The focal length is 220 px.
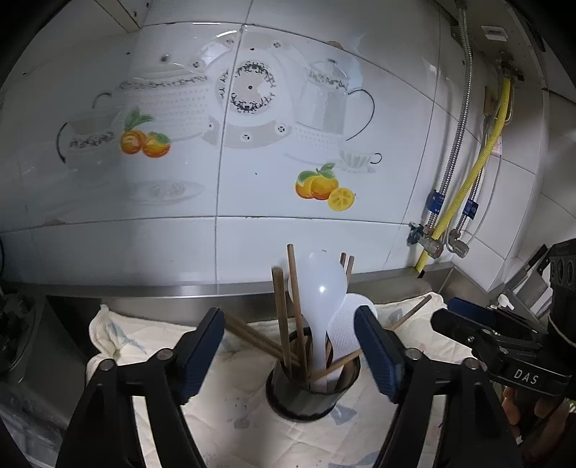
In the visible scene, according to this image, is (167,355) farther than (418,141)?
No

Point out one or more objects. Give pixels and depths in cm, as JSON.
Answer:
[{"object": "dark utensil holder", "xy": [306, 393], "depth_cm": 20.5}, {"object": "white rice paddle", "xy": [346, 320], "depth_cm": 25.6}, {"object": "white quilted cloth", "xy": [224, 421], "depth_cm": 23.0}, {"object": "white spoon", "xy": [324, 292], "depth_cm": 27.3}]

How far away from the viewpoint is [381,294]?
0.440 metres

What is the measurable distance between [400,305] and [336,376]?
0.936 ft

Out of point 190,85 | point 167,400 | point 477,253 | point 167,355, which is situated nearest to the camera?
point 167,400

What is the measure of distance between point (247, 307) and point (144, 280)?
165 millimetres

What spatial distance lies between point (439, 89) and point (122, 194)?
1.736ft

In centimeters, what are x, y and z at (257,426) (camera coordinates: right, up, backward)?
(-4.3, -24.5, -23.4)

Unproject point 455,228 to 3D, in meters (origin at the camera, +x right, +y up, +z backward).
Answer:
(0.400, 0.051, -0.423)

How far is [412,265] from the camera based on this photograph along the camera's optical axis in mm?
476

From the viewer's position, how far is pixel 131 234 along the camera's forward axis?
237mm

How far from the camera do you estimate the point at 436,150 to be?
0.320 m

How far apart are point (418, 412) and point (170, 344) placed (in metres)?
0.356

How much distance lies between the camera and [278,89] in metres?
0.206

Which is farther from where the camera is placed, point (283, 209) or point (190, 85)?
point (283, 209)

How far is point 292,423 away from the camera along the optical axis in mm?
247

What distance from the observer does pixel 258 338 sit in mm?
201

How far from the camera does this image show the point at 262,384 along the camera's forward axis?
0.296m
